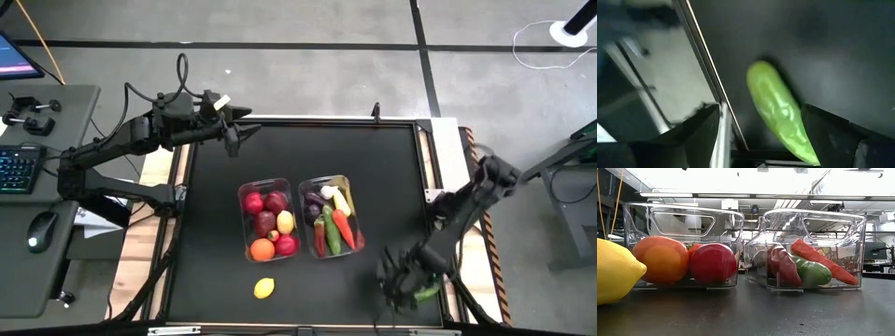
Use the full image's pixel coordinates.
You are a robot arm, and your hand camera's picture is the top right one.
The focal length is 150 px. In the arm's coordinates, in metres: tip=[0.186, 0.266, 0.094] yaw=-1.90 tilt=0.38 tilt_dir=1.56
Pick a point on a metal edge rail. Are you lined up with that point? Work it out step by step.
Metal edge rail: pixel (706, 70)
Where the gripper would land: (786, 64)
Error right in the picture ~ -0.123 m
Error up in the picture ~ -0.025 m
Picture right, in the arm's axes = (cos(yaw), sin(yaw)) = (cos(-1.90), sin(-1.90)) = (-0.323, -0.946)
Picture up, in the arm's axes = (-sin(yaw), cos(yaw)) = (0.946, -0.323)
Move = error right * picture right + error up * picture up = -0.123 * (-0.323, -0.946) + (-0.025) * (0.946, -0.323) = (0.016, 0.124) m
Goal = tip + move = (0.186, 0.266) + (0.016, 0.124) = (0.202, 0.390) m
Length of the move = sqrt(0.016**2 + 0.124**2) = 0.125 m
Lined up (within 0.02 m)? 0.125 >= 0.02, so no
